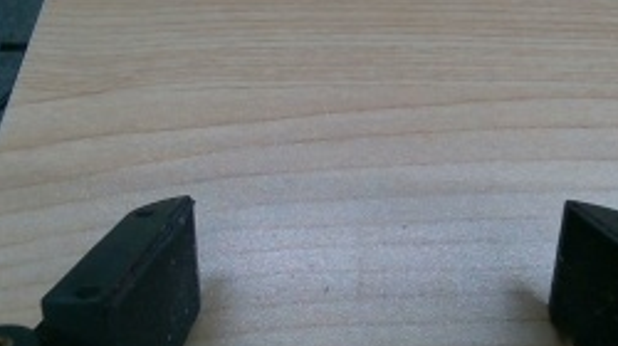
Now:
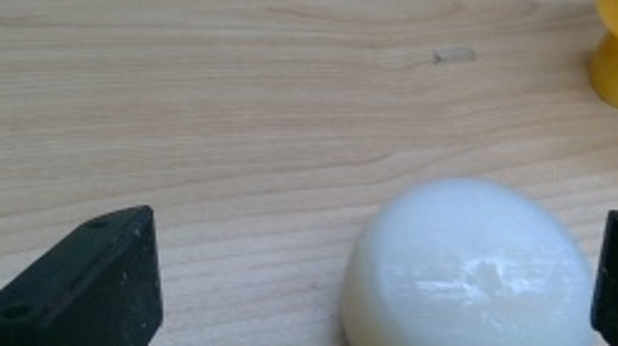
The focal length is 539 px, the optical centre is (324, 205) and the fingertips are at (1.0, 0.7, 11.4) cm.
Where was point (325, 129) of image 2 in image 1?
out of view
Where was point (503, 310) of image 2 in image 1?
out of view
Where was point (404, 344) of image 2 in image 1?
out of view
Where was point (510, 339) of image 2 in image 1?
out of view
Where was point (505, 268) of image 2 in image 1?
out of view
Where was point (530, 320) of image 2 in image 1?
out of view
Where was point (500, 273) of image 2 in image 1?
out of view
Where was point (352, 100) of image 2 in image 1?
out of view
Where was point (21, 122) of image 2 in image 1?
[236, 2]
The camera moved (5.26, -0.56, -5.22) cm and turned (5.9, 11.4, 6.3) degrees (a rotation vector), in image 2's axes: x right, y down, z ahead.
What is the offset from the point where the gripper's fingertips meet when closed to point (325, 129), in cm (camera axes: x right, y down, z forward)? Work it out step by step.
Same point in image 1: out of view, so can't triangulate
Depth by eye ≈ 21.0 cm
Right of the camera = (x - centre x) * depth / focal length = (325 - 324) * 21.0 / 539 = 0.0 cm
Down from the camera = (y - centre y) * depth / focal length = (129 - 205) * 21.0 / 539 = -3.0 cm
Offset = (right, down, depth) - fingertips = (0.0, -3.0, 21.0) - (1.0, 0.7, 11.4) = (-1.0, -3.7, 9.6) cm
Would closing now pinch that exact spot? no
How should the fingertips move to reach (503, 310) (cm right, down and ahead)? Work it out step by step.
Same point in image 1: out of view, so can't triangulate
Depth by eye ≈ 13.1 cm
Right of the camera = (x - centre x) * depth / focal length = (503 - 324) * 13.1 / 539 = 4.4 cm
Down from the camera = (y - centre y) * depth / focal length = (310 - 205) * 13.1 / 539 = 2.6 cm
Offset = (right, down, depth) - fingertips = (4.4, 2.6, 13.1) - (1.0, 0.7, 11.4) = (3.4, 1.9, 1.7) cm
Would closing now pinch that exact spot? no
